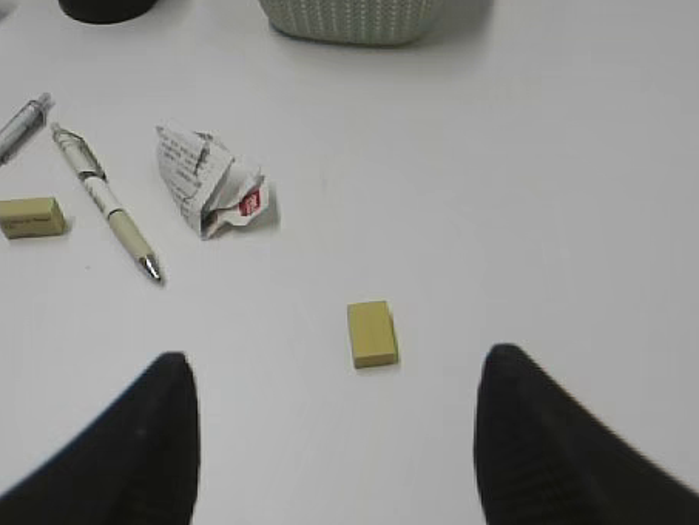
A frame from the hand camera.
Operator: Estimate depth: the surface at x=659, y=431. Write numbers in words.
Robot: thirty-five centimetres
Operator: Estimate depth: the waste paper at x=212, y=181. Write numbers in words.
Robot: forty-two centimetres
Operator: Estimate depth: the surface at x=563, y=102. Write numbers in words.
Robot: forty-nine centimetres
Operator: Estimate depth: the surface at x=227, y=206. Write numbers in words.
Robot: forty-three centimetres
Operator: Estimate depth: the surface at x=330, y=178. Write numbers in words.
Robot: forty-five centimetres
Operator: Estimate depth: the surface at x=563, y=266. Write numbers in words.
Robot: forty-one centimetres
Operator: From the camera, how far is the surface at x=164, y=162? Write numbers in words.
Robot: forty-four centimetres
Operator: How far away does the surface at x=286, y=113 sit from the point where this was shot? Write numbers in words.
Robot: forty-nine centimetres
